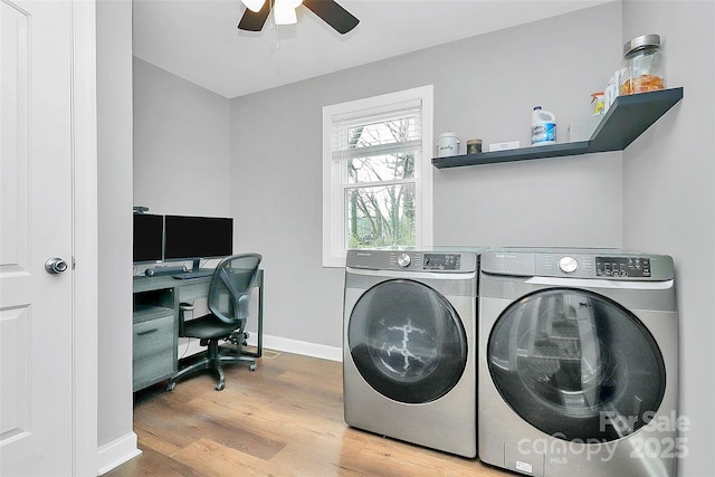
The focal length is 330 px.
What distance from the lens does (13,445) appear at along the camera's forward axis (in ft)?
4.03

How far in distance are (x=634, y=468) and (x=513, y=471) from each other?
0.46 m

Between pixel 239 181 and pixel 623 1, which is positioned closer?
pixel 623 1

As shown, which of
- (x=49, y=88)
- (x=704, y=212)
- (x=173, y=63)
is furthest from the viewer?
(x=173, y=63)

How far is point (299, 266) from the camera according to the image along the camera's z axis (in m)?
3.14

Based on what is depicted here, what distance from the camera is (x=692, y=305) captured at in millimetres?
1156

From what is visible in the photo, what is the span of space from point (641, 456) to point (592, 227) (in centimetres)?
131

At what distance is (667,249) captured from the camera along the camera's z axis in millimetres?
1361

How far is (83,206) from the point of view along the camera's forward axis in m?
1.42

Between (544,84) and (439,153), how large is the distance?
803mm

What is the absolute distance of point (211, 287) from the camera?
8.09 ft

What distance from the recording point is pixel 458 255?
162 centimetres

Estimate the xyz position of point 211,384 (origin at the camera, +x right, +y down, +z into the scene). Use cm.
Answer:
(-107, 108, 246)

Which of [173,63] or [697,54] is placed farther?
[173,63]

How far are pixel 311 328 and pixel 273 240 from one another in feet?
3.04

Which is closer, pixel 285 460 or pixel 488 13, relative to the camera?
pixel 285 460

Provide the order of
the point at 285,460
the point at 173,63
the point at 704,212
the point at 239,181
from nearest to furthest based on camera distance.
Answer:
the point at 704,212
the point at 285,460
the point at 173,63
the point at 239,181

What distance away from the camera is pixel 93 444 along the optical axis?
1.45m

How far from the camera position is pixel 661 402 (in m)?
1.26

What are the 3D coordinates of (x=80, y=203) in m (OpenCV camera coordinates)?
(-1.17, -0.15, 1.42)

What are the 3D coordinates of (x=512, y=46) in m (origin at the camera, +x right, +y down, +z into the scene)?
(1.08, -1.35, 2.35)

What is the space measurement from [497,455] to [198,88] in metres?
3.65

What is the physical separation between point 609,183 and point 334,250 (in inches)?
80.8
